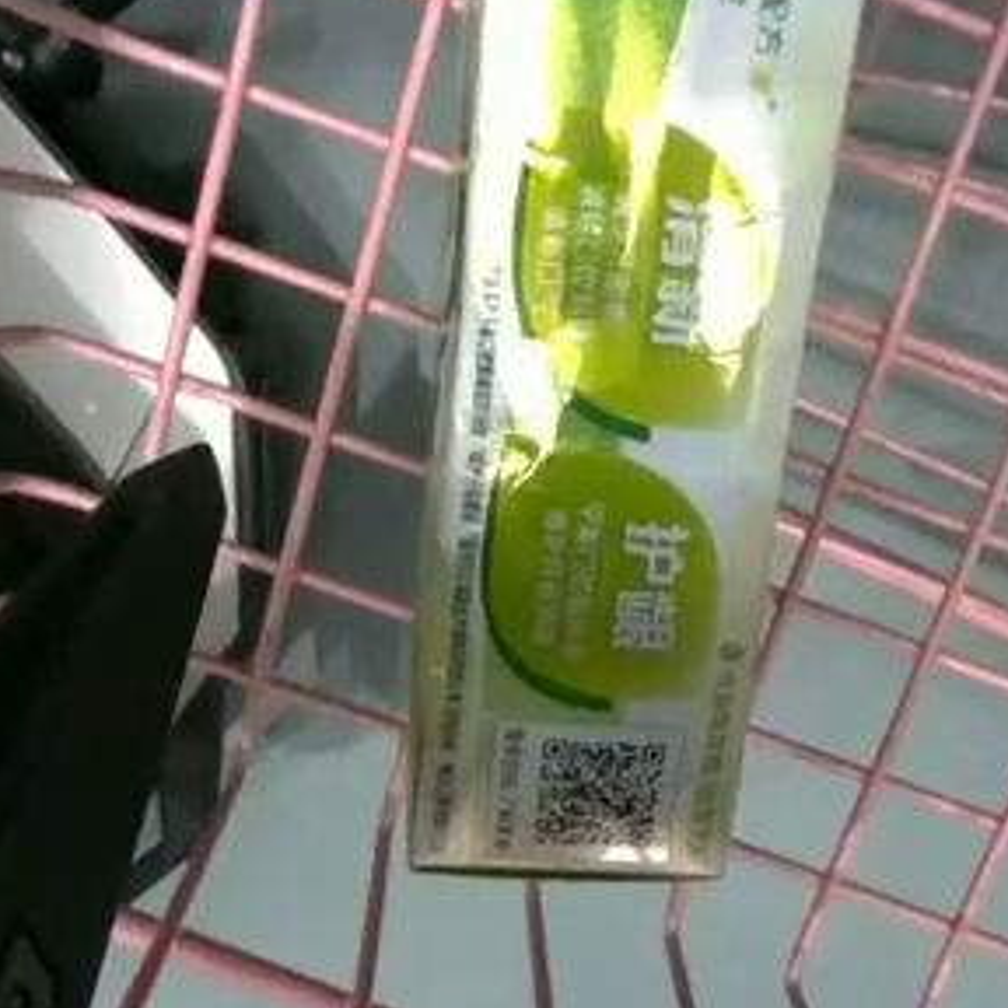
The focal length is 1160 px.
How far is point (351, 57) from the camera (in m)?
0.761
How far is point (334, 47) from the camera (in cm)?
76.1
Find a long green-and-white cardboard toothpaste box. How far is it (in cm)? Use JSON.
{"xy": [666, 40], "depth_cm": 13.3}
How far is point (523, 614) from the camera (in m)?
0.144
